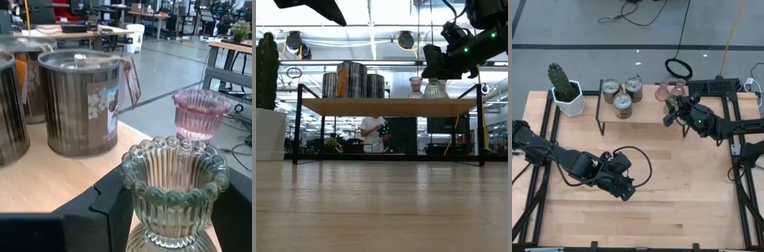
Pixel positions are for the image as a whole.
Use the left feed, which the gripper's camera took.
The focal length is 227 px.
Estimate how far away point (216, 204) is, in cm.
8.5
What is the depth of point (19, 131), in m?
0.215
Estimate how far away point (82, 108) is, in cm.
20.4
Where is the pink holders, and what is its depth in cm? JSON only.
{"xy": [199, 114], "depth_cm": 15.2}
